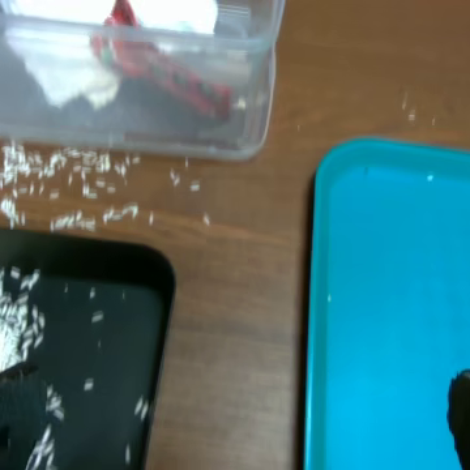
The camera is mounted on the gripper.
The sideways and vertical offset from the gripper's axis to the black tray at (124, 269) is 0.075m left and 0.058m down.
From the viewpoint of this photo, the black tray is 0.255m away.
